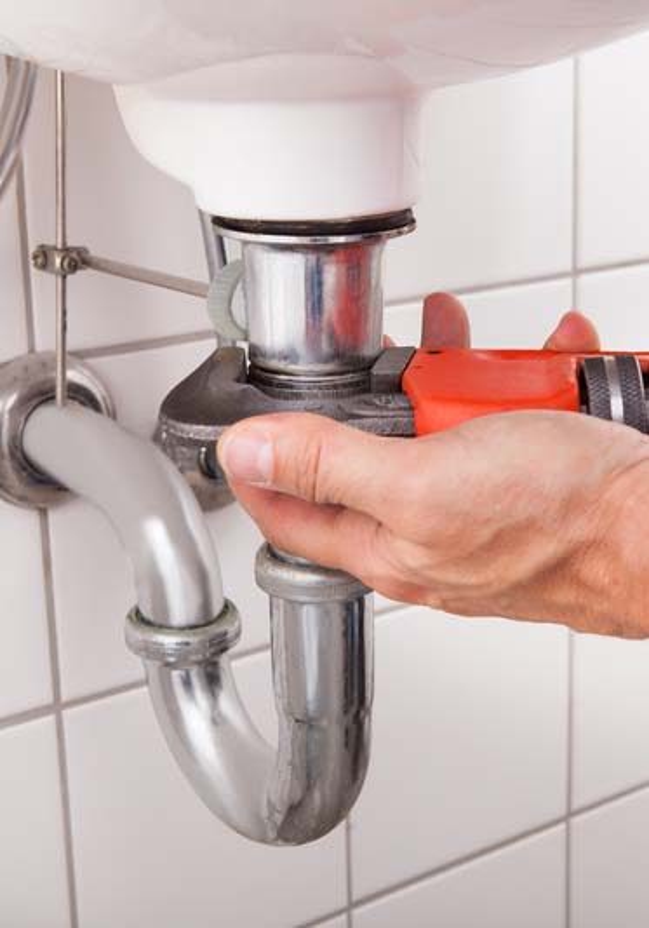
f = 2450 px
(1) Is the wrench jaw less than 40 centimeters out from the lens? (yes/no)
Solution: No
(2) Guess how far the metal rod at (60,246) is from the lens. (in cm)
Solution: Roughly 89.7 centimeters
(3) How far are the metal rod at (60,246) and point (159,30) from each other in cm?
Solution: Roughly 21.2 centimeters
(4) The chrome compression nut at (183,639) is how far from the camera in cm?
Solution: Roughly 86.5 centimeters
